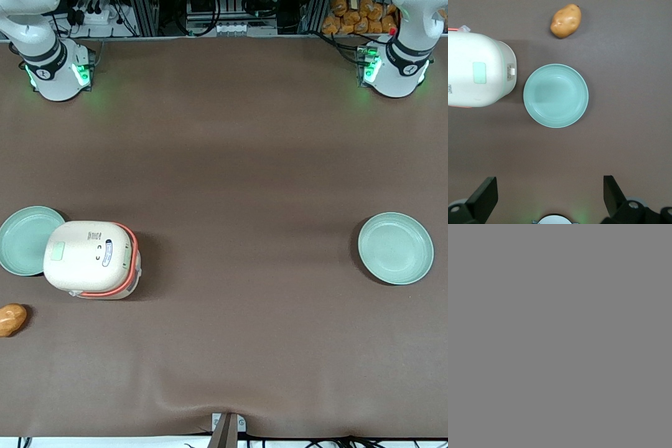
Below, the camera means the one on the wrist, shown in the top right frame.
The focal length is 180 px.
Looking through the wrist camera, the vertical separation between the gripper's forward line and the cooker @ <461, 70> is 4.4 inches up.
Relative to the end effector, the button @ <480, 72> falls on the left.
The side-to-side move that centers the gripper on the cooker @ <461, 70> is 8.1 inches to the left.
